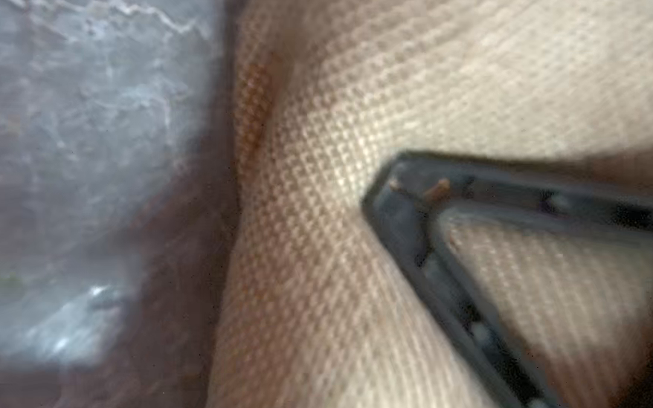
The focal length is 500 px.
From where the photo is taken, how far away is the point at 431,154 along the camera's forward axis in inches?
3.45

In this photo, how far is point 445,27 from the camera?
0.270 feet

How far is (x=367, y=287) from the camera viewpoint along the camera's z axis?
0.296 ft

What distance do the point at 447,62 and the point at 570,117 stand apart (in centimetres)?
2.3

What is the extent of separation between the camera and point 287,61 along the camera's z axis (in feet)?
0.310

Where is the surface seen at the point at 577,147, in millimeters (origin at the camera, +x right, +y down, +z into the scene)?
(42, -9, 89)

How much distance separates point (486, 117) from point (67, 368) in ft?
0.281

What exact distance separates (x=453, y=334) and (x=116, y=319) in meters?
0.063

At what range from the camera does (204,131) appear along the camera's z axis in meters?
0.101

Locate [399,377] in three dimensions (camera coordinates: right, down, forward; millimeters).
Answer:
(13, 29, 90)

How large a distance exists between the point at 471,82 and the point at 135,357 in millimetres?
79

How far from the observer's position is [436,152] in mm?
88

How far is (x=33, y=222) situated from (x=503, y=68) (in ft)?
0.268

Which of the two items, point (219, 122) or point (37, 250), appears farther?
point (219, 122)

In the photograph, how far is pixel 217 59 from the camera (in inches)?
3.97

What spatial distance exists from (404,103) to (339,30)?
16 millimetres

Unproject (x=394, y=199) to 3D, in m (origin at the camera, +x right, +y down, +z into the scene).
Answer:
(0.011, -0.001, 0.088)

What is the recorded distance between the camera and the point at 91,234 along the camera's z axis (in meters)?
0.088

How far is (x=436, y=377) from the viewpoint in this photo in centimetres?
9.2
